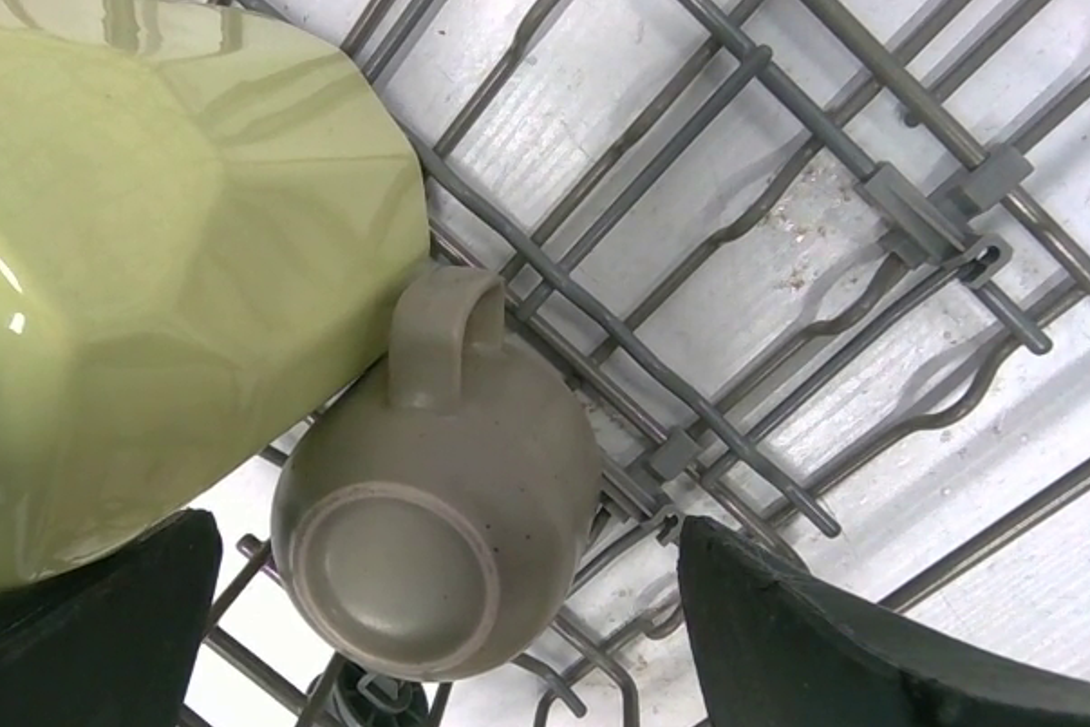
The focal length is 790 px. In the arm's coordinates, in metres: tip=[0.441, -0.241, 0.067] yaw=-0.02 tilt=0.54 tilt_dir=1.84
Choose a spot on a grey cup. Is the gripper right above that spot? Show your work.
Grey cup: pixel (436, 494)
Spot straight below the gripper: (446, 528)
Offset right in the image ≈ 0.002 m
Offset up in the image ≈ 0.013 m
Image right, in the arm's axes = (cos(yaw), sin(yaw)) = (cos(-0.02), sin(-0.02)) = (1.000, -0.020)
Image up, in the arm's axes = (-sin(yaw), cos(yaw)) = (0.020, 1.000)
Move = offset right × image right + offset up × image up = 0.002 × (1.000, -0.020) + 0.013 × (0.020, 1.000) = (0.002, 0.013) m
Goal = tip + move = (0.441, -0.241) + (0.002, 0.013) = (0.443, -0.228) m
Length of the move = √(0.002² + 0.013²) = 0.013 m
Lined up (within 0.02 m)? 0.013 < 0.02, so yes
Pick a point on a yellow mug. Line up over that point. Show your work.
Yellow mug: pixel (69, 239)
Spot straight below the gripper: (446, 528)
Offset right in the image ≈ -0.026 m
Offset up in the image ≈ 0.060 m
Image right, in the arm's axes = (cos(yaw), sin(yaw)) = (cos(-0.02), sin(-0.02)) = (1.000, -0.020)
Image up, in the arm's axes = (-sin(yaw), cos(yaw)) = (0.020, 1.000)
Move = offset right × image right + offset up × image up = -0.026 × (1.000, -0.020) + 0.060 × (0.020, 1.000) = (-0.025, 0.061) m
Goal = tip + move = (0.441, -0.241) + (-0.025, 0.061) = (0.416, -0.180) m
Length of the move = √((-0.025)² + 0.061²) = 0.066 m
Already lined up (within 0.02 m)? 0.066 ≥ 0.02, so no
